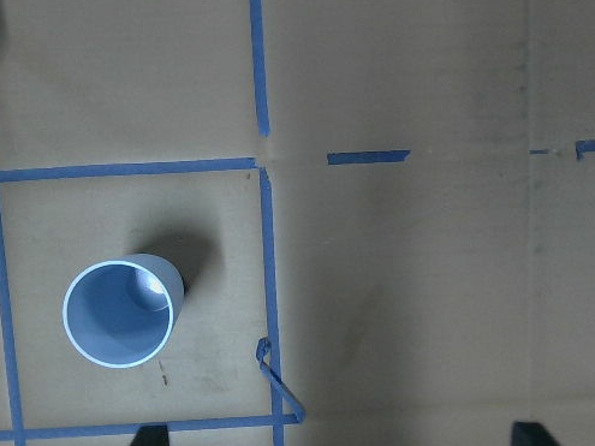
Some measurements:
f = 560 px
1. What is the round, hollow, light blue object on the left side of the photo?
It appears to be a plain light blue cup, seen from above.
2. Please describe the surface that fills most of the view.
It is a flat, greyish-beige surface marked with strips of blue tape.
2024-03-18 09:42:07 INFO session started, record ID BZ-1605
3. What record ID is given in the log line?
BZ-1605
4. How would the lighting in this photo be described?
Rather dim, with soft shadows.
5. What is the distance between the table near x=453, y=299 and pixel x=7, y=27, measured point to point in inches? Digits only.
18.0
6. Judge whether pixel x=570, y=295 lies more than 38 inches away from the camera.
nope
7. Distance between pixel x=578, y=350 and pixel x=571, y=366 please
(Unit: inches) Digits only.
0.6
